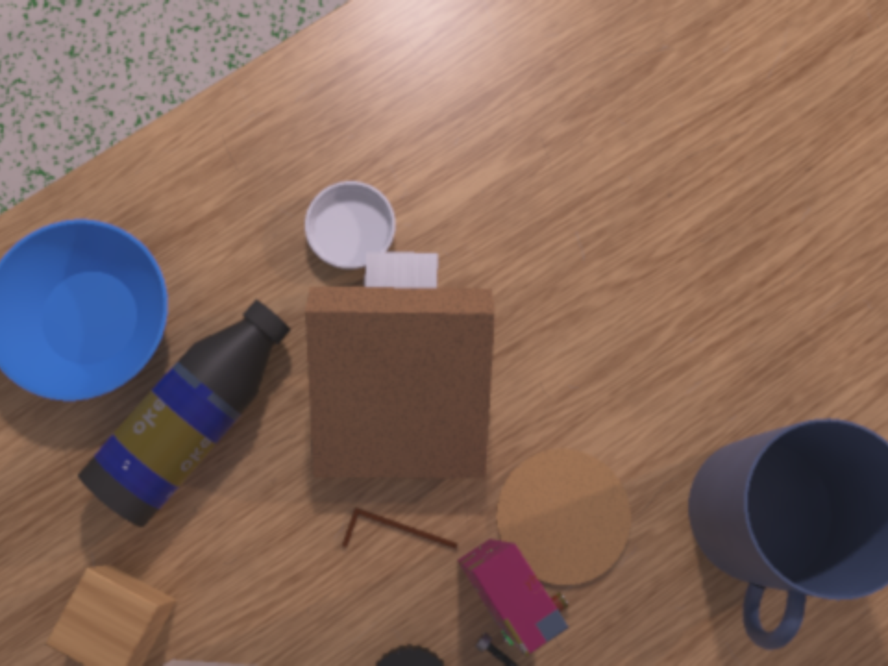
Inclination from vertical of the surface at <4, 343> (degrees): 36°
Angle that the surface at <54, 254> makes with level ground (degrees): 48°
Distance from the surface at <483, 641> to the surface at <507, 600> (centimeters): 15.4 centimeters
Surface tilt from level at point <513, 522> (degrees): 0°
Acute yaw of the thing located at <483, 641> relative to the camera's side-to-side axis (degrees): 38°
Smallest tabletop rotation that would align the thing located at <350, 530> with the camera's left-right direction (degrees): 19°
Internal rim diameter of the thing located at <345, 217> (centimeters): 5.6 centimeters
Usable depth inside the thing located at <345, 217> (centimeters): 1.2 centimeters
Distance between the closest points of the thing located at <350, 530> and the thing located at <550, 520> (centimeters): 2.7 centimeters
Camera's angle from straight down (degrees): 11°
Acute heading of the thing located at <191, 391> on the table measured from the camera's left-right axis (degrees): 51°
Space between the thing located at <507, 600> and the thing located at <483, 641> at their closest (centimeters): 0.8 centimeters
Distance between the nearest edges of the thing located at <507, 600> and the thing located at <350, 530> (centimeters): 0.6 centimeters
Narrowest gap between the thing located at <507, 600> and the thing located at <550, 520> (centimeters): 0.5 centimeters
